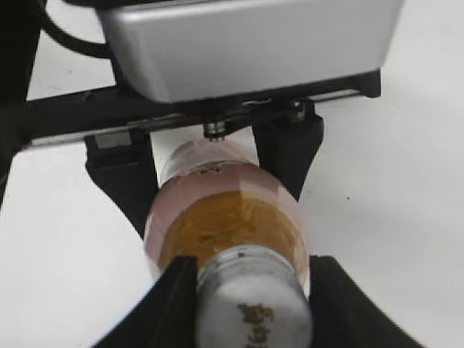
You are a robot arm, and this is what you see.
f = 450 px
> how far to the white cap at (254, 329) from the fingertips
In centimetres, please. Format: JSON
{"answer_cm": 2.0}
